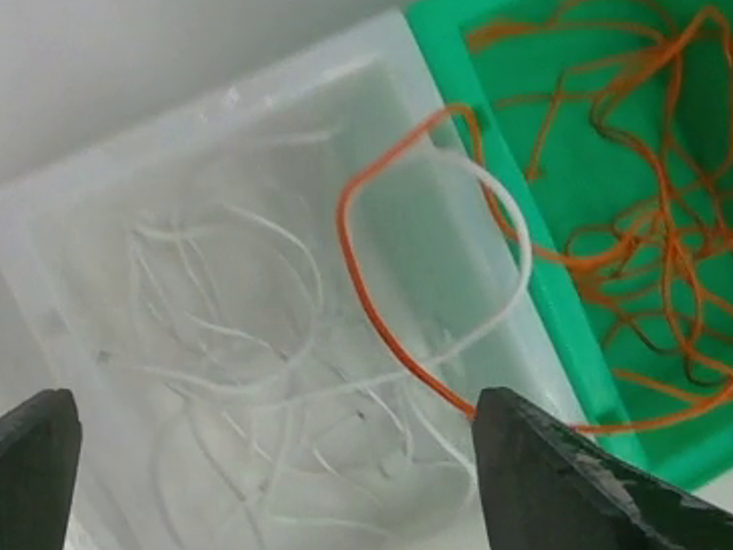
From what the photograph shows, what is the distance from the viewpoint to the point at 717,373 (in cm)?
32.1

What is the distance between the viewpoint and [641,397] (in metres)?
0.314

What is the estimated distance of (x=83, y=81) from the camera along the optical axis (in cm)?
28.1

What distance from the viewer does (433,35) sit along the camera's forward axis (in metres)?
0.229

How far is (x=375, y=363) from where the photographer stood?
0.301 metres

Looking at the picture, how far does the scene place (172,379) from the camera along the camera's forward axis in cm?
28.7

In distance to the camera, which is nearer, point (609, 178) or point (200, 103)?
point (200, 103)

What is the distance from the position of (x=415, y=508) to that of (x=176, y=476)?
0.085m

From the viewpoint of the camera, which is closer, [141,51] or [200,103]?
[200,103]

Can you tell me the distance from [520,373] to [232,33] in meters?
0.149

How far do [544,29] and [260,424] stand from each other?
0.552 ft

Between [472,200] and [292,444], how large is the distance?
0.114m

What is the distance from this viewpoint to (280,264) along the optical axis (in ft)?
0.963

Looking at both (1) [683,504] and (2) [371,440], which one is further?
(2) [371,440]

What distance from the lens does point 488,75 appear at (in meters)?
0.310

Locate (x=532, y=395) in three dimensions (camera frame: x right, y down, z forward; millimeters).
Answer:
(44, 33, 239)

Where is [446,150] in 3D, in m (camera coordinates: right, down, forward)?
(0.020, -0.032, 0.231)

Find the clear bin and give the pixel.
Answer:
[23,212]
